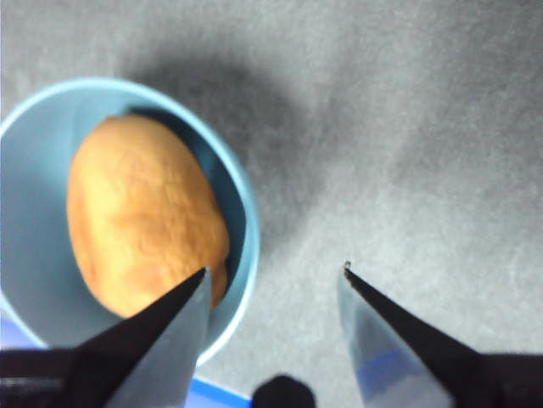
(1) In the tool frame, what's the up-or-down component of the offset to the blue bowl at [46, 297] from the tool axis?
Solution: Measured in the wrist cam image, the blue bowl's vertical distance from the end effector's aim line is 1.3 inches down.
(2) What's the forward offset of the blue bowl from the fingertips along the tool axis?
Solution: The fingertips would draw even with the blue bowl after a forward move of 1.4 inches.
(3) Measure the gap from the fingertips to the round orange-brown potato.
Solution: The round orange-brown potato sits 2.3 inches from the gripper's fingertips.
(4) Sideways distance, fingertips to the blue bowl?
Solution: Compared with the fingertips, the blue bowl sits off to the side by 4.3 inches left.
